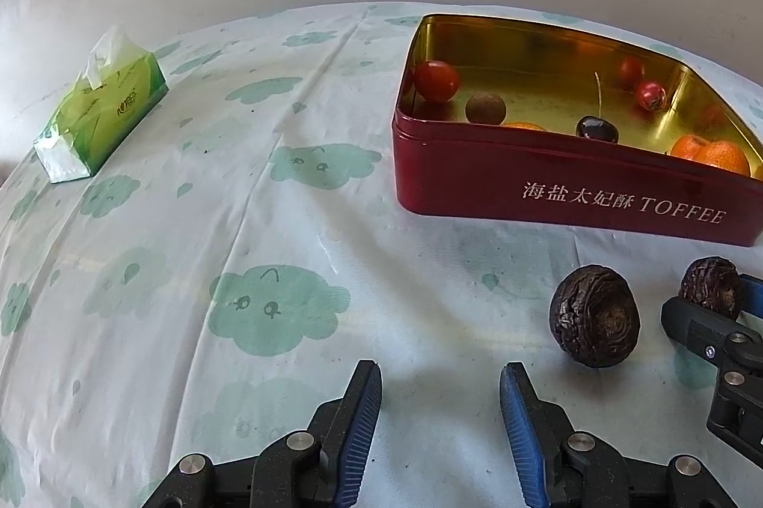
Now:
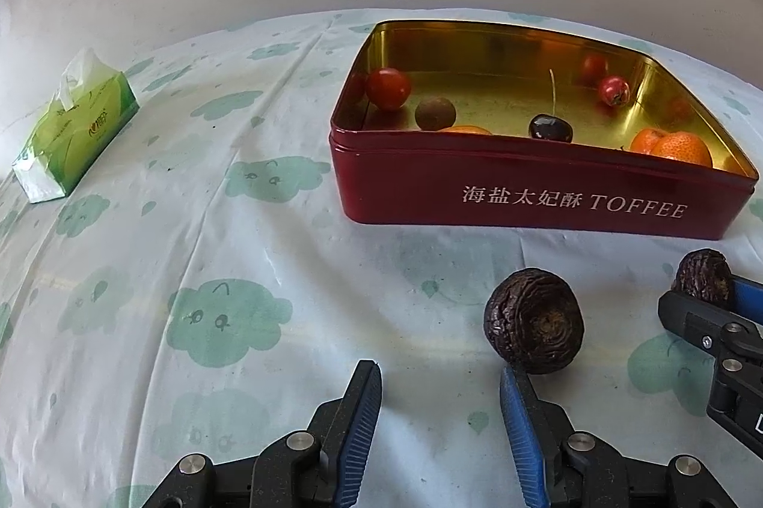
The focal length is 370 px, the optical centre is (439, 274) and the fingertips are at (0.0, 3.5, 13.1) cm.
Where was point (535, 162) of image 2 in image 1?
[592, 162]
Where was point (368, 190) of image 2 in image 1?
[429, 180]
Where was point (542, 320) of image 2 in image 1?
[605, 315]
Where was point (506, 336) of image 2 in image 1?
[574, 329]
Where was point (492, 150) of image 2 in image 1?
[551, 148]
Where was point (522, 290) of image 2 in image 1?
[590, 285]
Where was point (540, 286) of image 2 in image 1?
[606, 282]
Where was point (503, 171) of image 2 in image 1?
[559, 169]
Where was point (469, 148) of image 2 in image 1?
[535, 145]
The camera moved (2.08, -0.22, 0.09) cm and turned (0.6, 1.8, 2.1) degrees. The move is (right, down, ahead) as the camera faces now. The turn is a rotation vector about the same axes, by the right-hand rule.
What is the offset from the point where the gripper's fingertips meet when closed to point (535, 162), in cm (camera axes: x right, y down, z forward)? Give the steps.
Same point in image 1: (592, 162)
Lens distortion: too large to triangulate
Depth by eye ≈ 14.7 cm
Right of the camera ≈ 4.0 cm
Down from the camera ≈ -4.7 cm
Offset = (right, down, depth) - fingertips = (4.0, -4.7, 14.7) - (0.0, 3.5, 13.1) = (4.0, -8.2, 1.6) cm
If I closed now, would that point be between the fingertips? no
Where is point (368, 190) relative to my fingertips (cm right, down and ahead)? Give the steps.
Same point in image 1: (429, 180)
Lens distortion: small
Without the rotation = (429, 180) rotated by (-0.6, -1.8, -2.1) degrees = (414, 185)
Shift in x = 414 - 368 = 46 px
Pixels from centre = 414 - 439 = -25 px
Depth = (focal length * move right - pixels from centre * move ahead) / shift = (370 * 2.08 - (-25) * 0.09) / 46 = (769.6 - (-2.25)) / 46 = 771.85 / 46 = 16.8 cm
Right of the camera ≈ -3.4 cm
Down from the camera ≈ -4.0 cm
Offset = (right, down, depth) - fingertips = (-3.4, -4.0, 16.8) - (0.0, 3.5, 13.1) = (-3.4, -7.5, 3.7) cm
If I closed now, would that point be between the fingertips? no
